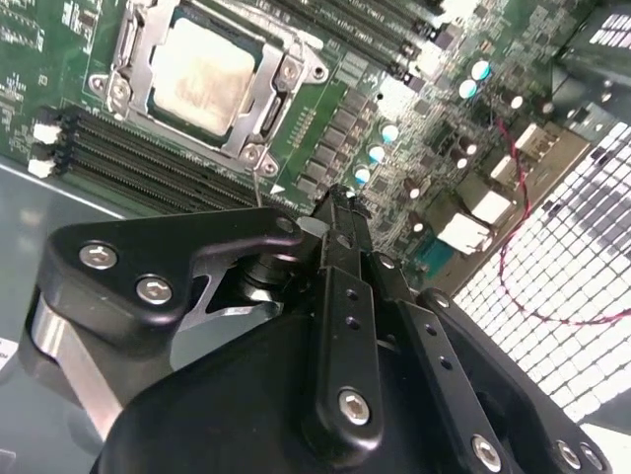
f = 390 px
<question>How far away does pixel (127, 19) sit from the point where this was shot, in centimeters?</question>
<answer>Approximately 17 centimeters.</answer>
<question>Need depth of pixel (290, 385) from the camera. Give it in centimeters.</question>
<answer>Approximately 7 centimeters.</answer>
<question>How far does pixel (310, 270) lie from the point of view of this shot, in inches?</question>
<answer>Approximately 4 inches.</answer>
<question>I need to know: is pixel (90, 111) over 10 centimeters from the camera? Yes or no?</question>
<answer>Yes.</answer>
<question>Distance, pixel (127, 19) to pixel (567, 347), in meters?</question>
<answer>Approximately 0.22 meters.</answer>
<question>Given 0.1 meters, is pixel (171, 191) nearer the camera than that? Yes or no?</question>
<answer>No.</answer>
